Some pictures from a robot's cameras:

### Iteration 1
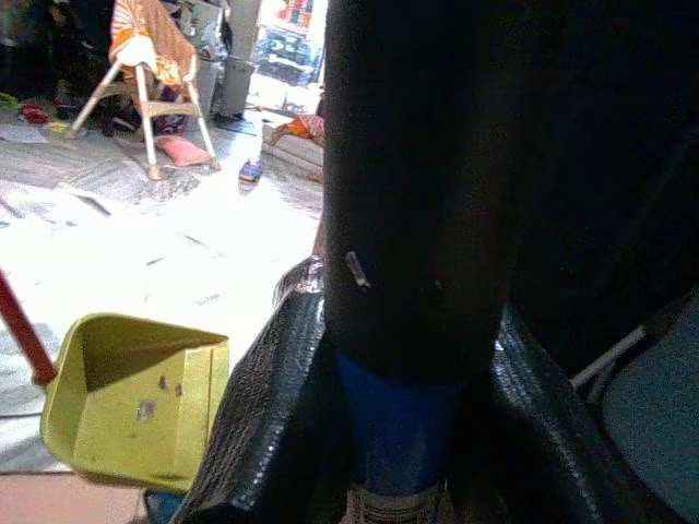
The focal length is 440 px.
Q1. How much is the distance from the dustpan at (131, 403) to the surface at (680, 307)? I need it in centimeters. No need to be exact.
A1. 101 centimetres


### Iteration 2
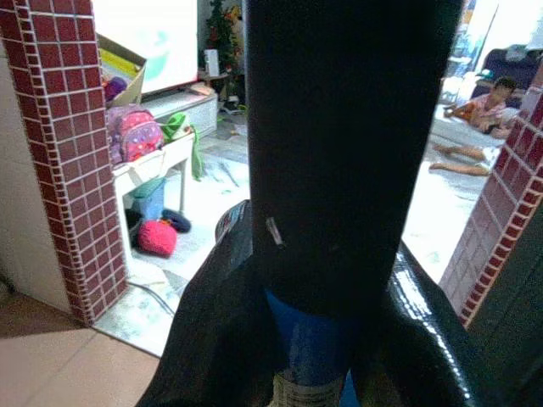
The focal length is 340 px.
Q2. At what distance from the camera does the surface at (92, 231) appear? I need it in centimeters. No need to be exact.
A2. 93 centimetres

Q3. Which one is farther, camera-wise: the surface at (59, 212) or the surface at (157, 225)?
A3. The surface at (157, 225)

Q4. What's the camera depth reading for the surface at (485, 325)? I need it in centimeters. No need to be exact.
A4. 58 centimetres

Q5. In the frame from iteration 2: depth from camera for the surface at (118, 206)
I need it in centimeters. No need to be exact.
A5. 103 centimetres

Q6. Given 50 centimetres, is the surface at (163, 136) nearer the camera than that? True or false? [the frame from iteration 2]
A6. False

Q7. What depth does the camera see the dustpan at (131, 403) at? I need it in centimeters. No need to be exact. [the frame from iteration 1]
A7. 73 centimetres

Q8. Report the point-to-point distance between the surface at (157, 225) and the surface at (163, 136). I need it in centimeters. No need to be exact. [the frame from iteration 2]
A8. 34 centimetres

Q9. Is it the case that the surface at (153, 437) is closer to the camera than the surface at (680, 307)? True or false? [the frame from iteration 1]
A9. True

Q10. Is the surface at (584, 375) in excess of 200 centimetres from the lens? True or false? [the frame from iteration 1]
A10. False

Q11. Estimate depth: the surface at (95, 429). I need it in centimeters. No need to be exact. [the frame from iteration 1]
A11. 69 centimetres

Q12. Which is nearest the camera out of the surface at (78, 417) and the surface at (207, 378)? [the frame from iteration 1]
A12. The surface at (78, 417)

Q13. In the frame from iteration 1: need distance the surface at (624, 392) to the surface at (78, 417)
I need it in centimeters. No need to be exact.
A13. 93 centimetres

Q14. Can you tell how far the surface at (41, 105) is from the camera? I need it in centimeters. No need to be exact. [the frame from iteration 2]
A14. 71 centimetres

